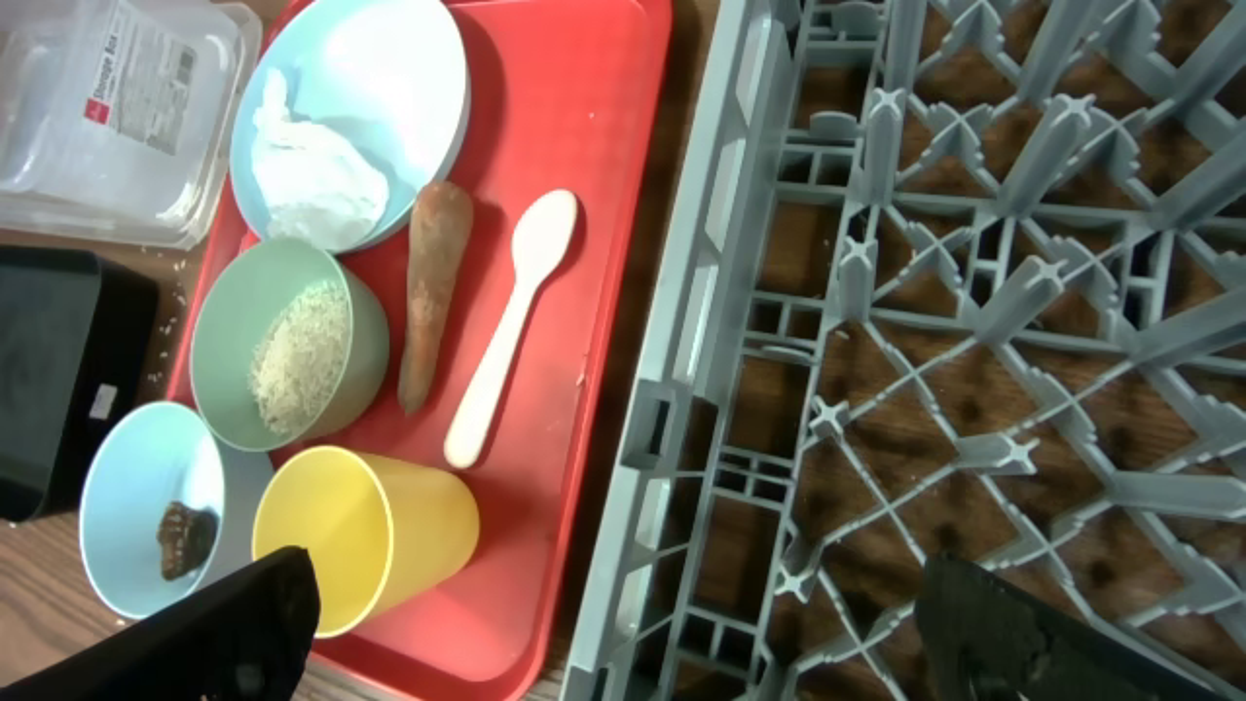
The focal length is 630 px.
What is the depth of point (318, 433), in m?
0.343
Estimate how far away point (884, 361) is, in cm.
27.2
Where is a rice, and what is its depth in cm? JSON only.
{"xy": [300, 351], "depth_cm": 37.2}
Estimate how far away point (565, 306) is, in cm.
33.2
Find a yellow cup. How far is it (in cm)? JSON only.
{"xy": [353, 489], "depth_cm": 29.5}
